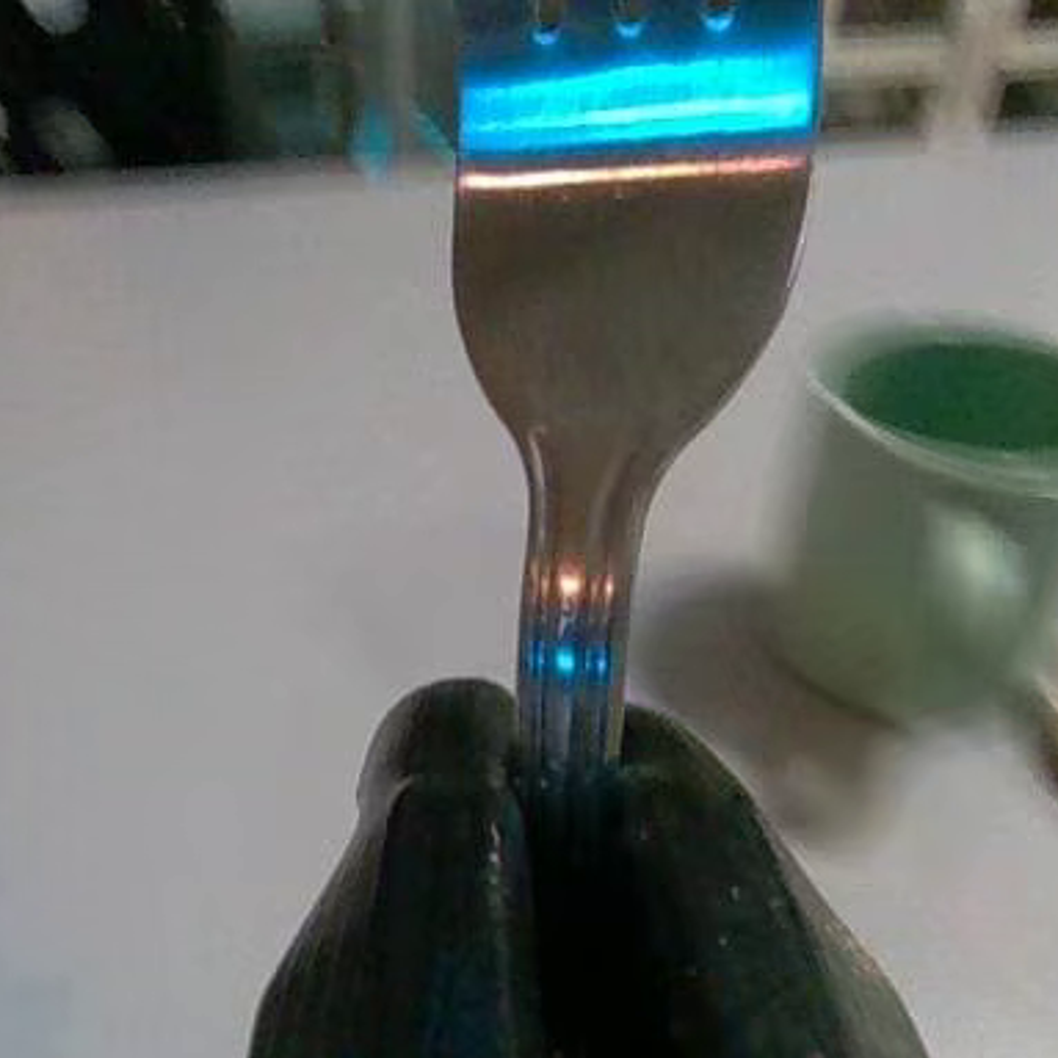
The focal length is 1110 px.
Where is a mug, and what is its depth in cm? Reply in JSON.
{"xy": [946, 517], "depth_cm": 24.7}
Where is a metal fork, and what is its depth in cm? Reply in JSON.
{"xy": [633, 131], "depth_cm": 9.1}
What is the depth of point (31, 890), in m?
0.241
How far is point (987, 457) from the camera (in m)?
0.292
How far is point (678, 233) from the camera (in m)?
0.092
